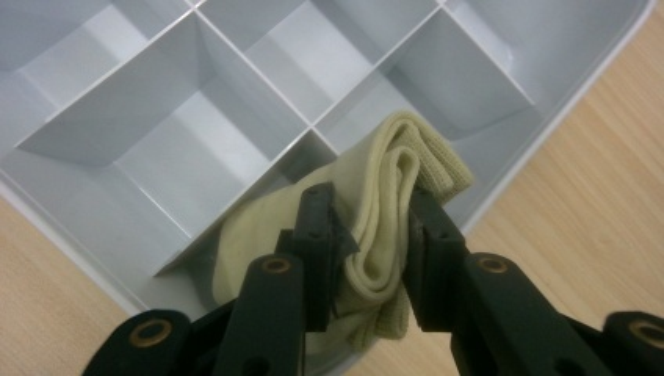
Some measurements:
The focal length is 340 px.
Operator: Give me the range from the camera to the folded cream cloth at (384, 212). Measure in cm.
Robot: 8.5
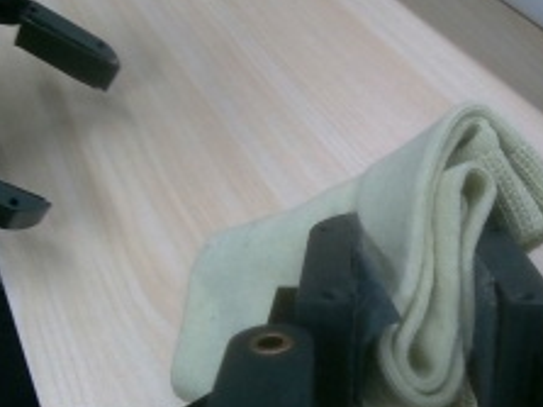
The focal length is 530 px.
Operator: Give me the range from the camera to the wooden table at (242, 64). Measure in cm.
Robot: 25.8
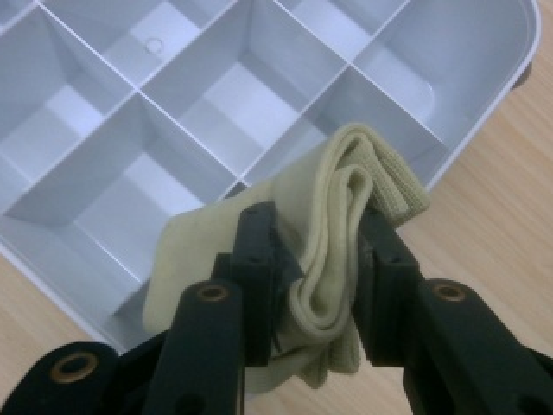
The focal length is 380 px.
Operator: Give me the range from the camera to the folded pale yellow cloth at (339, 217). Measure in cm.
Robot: 8.7
